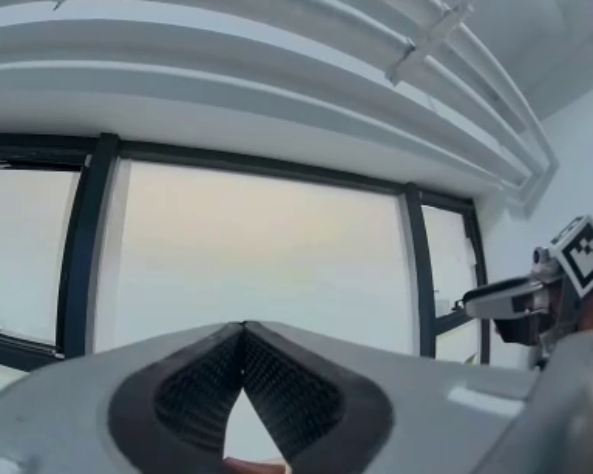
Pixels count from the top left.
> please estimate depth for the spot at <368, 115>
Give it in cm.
I'd say 99.5 cm.
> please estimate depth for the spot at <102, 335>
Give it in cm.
I'd say 63.5 cm.
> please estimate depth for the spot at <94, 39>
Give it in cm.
I'd say 42.8 cm.
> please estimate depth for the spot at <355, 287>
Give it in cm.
I'd say 117.5 cm.
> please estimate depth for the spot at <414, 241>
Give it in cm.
I'd say 137.9 cm.
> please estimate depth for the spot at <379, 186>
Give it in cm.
I'd say 132.4 cm.
